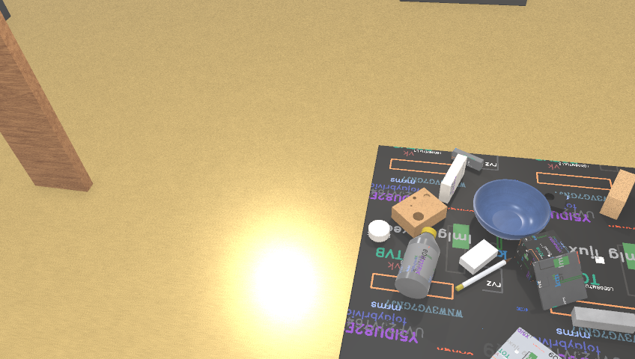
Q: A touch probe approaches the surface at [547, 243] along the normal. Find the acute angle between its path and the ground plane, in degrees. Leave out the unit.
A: 90
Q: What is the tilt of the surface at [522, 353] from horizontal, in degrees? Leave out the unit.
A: 0
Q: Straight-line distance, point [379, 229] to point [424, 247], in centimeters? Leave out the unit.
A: 12
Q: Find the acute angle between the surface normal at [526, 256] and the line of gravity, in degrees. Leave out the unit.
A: 90
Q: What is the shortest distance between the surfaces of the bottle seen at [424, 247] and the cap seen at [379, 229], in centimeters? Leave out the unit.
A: 6
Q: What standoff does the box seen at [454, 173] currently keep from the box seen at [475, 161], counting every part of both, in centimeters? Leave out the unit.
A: 3
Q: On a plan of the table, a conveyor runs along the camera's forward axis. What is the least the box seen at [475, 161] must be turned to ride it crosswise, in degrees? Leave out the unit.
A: 38
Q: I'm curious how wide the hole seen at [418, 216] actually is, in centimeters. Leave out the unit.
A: 2
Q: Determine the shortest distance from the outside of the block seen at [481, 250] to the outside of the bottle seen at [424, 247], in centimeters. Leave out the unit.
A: 4
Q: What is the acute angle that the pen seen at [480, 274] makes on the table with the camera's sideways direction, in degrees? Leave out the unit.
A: 29
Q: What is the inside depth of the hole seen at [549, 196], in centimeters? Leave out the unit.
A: 1
